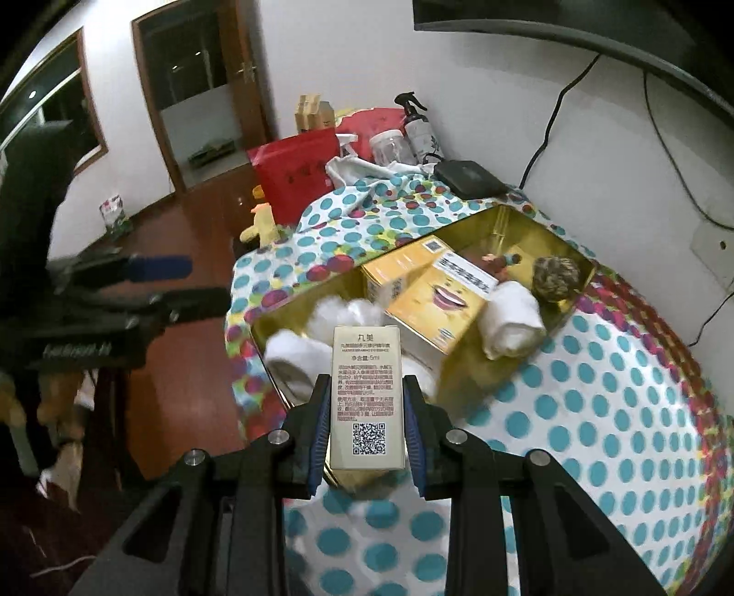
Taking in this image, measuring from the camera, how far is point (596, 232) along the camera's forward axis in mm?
315

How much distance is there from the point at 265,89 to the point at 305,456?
2271mm

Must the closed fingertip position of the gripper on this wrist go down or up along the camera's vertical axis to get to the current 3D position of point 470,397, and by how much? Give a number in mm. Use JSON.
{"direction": "down", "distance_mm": 34}

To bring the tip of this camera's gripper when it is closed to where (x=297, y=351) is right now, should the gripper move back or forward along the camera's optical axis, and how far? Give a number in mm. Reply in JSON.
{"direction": "forward", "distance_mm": 57}

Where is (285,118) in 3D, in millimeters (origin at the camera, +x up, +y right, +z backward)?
(1227, -518, -1432)

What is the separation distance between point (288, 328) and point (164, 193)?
2.859 meters

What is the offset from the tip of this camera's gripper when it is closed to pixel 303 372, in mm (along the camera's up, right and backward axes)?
(-5, -44, -55)

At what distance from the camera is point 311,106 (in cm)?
46.2

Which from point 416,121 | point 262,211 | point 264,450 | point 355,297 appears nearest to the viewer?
point 264,450

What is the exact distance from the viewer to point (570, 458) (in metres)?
0.166

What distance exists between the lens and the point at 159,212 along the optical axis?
6.739ft

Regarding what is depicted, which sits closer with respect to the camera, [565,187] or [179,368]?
[565,187]

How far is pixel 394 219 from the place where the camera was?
38.6cm

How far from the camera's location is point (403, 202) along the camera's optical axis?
16.59 inches

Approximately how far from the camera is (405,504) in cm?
16.6

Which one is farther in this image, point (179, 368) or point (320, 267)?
point (179, 368)

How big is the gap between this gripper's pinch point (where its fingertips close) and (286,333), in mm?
94

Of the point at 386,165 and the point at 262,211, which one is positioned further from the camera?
the point at 262,211

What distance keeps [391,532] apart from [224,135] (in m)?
3.763

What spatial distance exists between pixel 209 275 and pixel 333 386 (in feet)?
4.768

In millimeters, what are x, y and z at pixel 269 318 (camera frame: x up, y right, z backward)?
(-6, -80, -223)

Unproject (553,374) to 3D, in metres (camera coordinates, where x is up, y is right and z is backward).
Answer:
(-0.060, 0.177, -0.220)

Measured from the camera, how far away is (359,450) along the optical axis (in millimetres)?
97

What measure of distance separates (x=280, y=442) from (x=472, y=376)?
192 millimetres

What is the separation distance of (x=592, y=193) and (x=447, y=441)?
1.439ft

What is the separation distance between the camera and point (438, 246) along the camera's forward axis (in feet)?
0.844

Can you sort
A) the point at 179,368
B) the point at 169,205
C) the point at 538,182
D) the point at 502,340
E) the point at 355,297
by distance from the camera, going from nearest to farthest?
the point at 502,340
the point at 355,297
the point at 538,182
the point at 179,368
the point at 169,205
